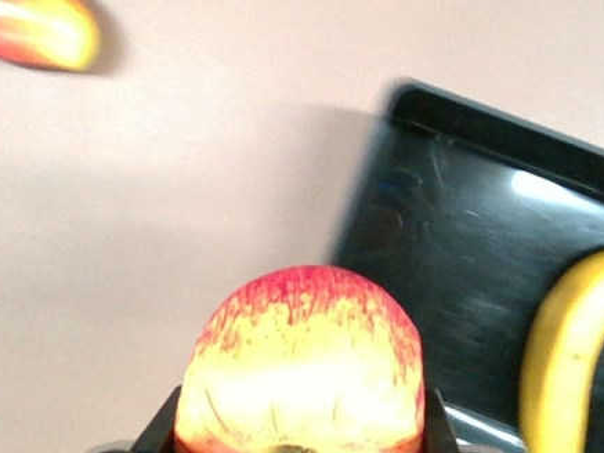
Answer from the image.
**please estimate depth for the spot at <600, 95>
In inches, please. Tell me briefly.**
14.4 in, roughly.

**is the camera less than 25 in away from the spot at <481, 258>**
yes

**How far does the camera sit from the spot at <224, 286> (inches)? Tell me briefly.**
Its depth is about 16.6 in.

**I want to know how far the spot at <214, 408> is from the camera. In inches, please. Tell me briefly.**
It's about 5.0 in away.

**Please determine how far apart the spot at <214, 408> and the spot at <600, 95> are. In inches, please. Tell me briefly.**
~14.2 in

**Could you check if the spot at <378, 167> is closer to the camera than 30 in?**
yes

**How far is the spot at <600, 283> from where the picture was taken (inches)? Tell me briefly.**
About 13.6 in.

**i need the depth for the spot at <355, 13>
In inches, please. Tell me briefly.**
Roughly 15.2 in from the viewpoint.

